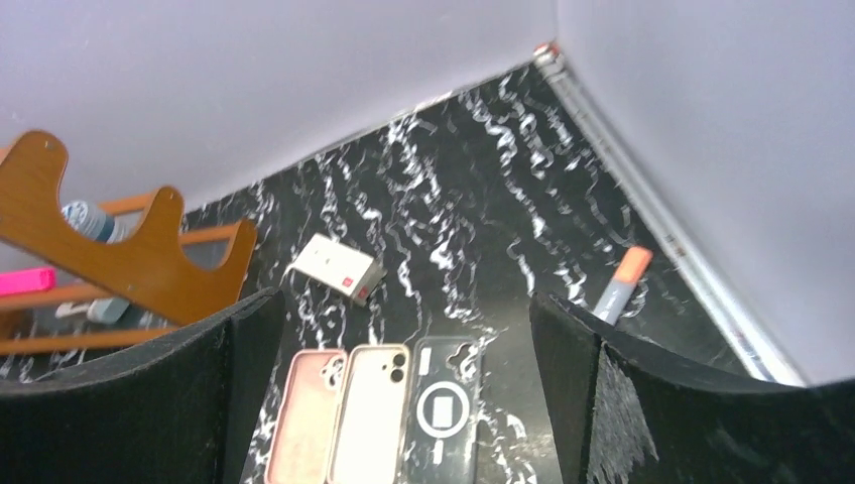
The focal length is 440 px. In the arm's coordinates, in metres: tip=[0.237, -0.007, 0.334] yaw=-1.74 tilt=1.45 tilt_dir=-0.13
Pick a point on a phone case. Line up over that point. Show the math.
Phone case: pixel (316, 373)
Where the gripper would land: (534, 440)
Error right in the image ≈ -0.244 m
Error up in the image ≈ 0.087 m
Image right, in the arm's axes = (cos(yaw), sin(yaw)) = (cos(-1.74), sin(-1.74)) = (-0.168, -0.986)
Image up, in the arm's axes = (-sin(yaw), cos(yaw)) = (0.986, -0.168)
Move = error right × image right + error up × image up = -0.244 × (-0.168, -0.986) + 0.087 × (0.986, -0.168) = (0.127, 0.226) m
New position = tip + move = (0.237, -0.007) + (0.127, 0.226) = (0.364, 0.219) m
Distance to move = √(0.127² + 0.226²) = 0.259 m
Lined up before moving (within 0.02 m)? 0.259 ≥ 0.02, so no
